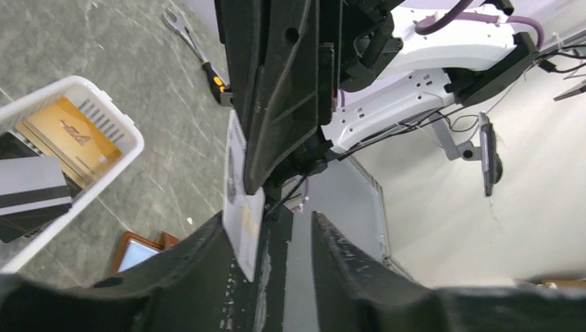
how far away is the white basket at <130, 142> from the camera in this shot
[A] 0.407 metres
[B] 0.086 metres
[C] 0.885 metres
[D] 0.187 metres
[A]
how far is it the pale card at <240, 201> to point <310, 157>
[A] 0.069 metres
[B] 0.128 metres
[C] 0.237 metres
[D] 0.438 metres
[D]
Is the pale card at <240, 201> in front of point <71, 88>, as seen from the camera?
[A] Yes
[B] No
[A]
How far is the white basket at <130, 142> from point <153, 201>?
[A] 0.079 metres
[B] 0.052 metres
[A]
